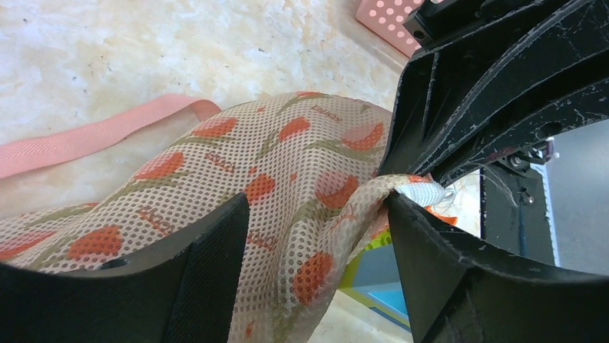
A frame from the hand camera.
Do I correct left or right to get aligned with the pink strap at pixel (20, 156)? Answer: left
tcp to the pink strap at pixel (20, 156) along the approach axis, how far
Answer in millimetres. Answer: 51 millimetres
